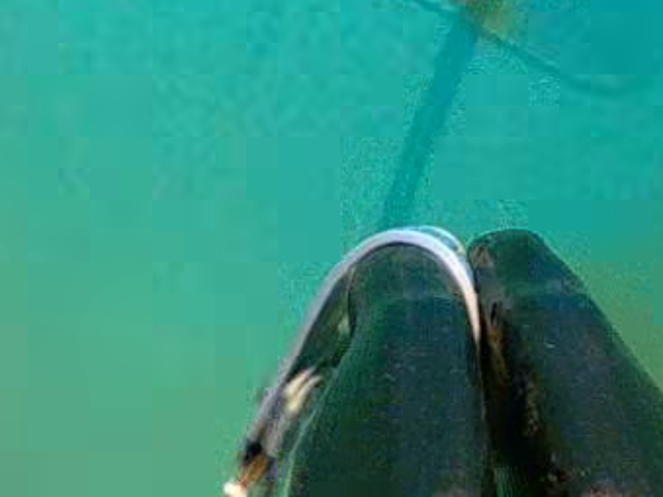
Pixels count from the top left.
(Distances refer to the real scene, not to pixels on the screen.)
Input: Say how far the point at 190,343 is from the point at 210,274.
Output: Approximately 1.8 cm.
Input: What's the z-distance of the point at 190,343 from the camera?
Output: Approximately 17.6 cm.
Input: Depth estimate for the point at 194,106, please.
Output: Approximately 15.5 cm.
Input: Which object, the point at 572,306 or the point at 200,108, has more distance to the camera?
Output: The point at 200,108.
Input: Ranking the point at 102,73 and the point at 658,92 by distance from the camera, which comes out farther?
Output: The point at 102,73.
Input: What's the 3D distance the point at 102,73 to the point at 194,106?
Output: Approximately 2.1 cm.
